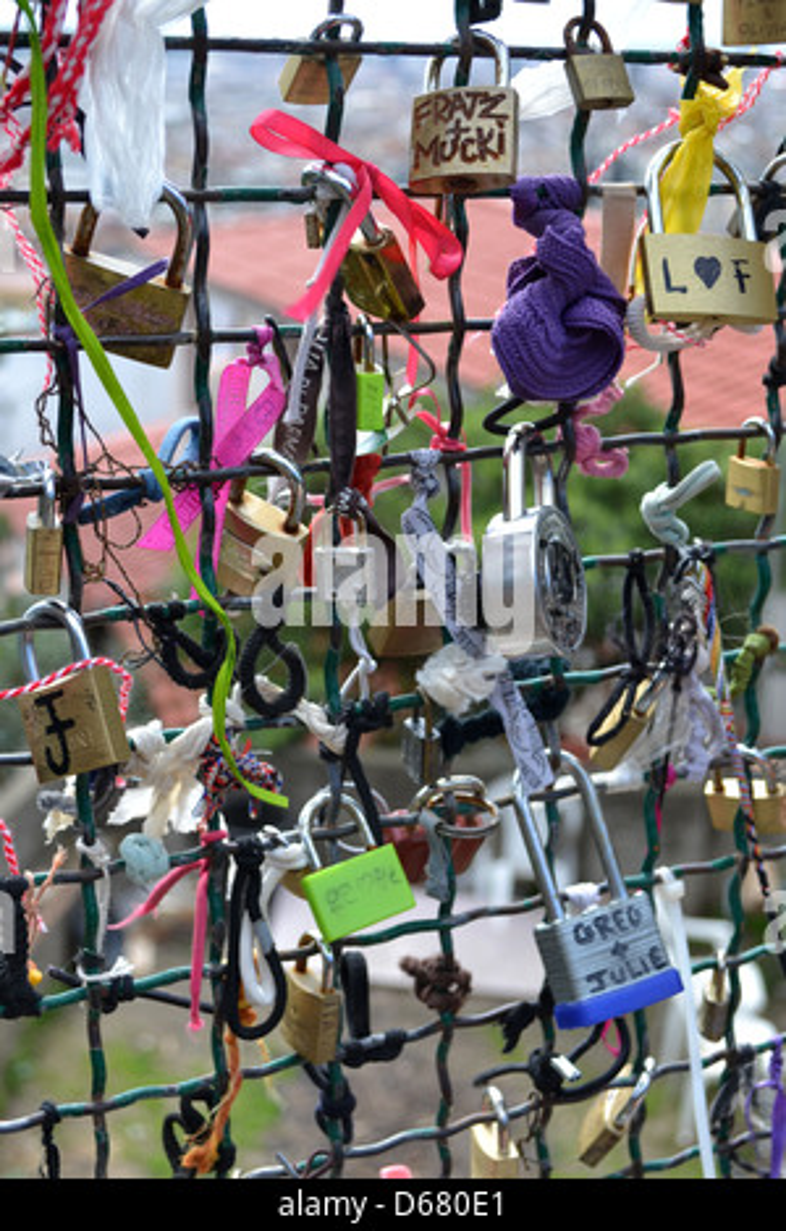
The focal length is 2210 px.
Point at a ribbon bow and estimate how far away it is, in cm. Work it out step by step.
Location: (229, 436)
Edge pixels: (166, 551), (271, 328)
Apparent size = sqrt((271 - 166)^2 + (551 - 328)^2) = 246 px
True size: about 8.1 cm
Depth = focal length * true size / apparent size = 2210 * 8.1 / 246 = 72.8 cm
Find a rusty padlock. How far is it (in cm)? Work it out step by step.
Location: (137, 299)
Edge pixels: (90, 205), (145, 362)
Apparent size = sqrt((145 - 90)^2 + (362 - 205)^2) = 166 px
True size: about 5.2 cm
Depth = focal length * true size / apparent size = 2210 * 5.2 / 166 = 69.2 cm
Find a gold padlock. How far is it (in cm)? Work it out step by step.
Location: (706, 260)
Edge pixels: (656, 155), (737, 323)
Apparent size = sqrt((737 - 656)^2 + (323 - 155)^2) = 187 px
True size: about 6.1 cm
Depth = focal length * true size / apparent size = 2210 * 6.1 / 187 = 72.1 cm
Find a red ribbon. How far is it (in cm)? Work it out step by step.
Location: (368, 189)
Edge pixels: (258, 116), (441, 278)
Apparent size = sqrt((441 - 258)^2 + (278 - 116)^2) = 244 px
True size: about 7.7 cm
Depth = focal length * true size / apparent size = 2210 * 7.7 / 244 = 69.7 cm
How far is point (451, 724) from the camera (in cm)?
75.5
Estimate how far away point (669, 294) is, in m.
0.72
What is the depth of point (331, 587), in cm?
72.9
